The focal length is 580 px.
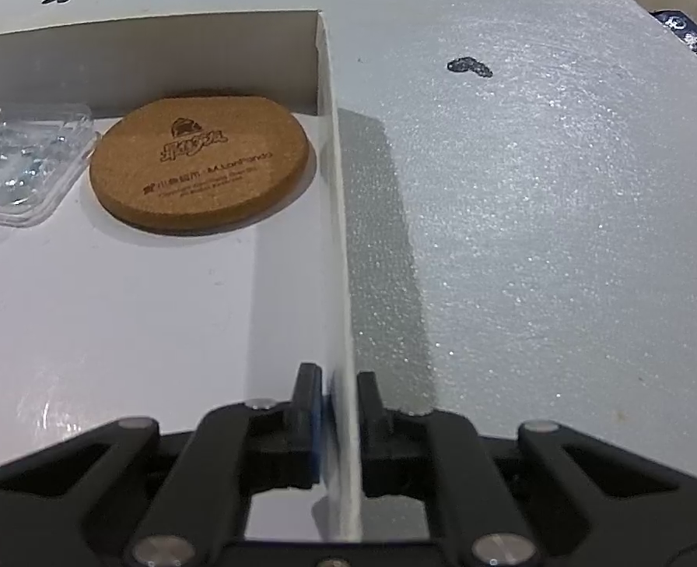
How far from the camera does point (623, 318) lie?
0.643 feet

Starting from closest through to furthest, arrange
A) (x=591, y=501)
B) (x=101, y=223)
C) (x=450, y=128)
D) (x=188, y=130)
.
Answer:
(x=591, y=501) < (x=101, y=223) < (x=188, y=130) < (x=450, y=128)

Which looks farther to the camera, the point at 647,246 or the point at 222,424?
the point at 647,246

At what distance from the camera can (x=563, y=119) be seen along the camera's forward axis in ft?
0.944

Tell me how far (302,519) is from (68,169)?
186 millimetres

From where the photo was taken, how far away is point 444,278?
0.207 metres

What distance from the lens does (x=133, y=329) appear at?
0.183 meters

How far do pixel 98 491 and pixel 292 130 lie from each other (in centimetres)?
20.6

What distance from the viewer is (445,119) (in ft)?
0.916

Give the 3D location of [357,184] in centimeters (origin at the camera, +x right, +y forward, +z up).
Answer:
(0.4, 24.2, 4.2)

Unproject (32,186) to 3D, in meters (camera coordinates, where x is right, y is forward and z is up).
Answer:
(-0.139, 0.225, 0.041)

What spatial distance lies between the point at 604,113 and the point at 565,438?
10.65 inches

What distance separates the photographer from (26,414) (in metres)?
0.158

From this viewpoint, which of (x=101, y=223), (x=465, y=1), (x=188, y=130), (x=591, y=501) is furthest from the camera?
(x=465, y=1)

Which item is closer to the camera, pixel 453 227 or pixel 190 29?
pixel 453 227

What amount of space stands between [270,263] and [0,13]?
1.299 ft

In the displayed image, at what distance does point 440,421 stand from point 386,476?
1.2cm

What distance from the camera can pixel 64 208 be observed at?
22.2cm

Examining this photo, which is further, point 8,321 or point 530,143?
point 530,143

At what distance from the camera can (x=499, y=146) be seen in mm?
267

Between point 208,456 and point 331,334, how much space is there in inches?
4.12

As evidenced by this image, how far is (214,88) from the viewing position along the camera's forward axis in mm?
272

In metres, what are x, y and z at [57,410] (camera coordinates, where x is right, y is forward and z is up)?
(-0.090, 0.161, -0.041)
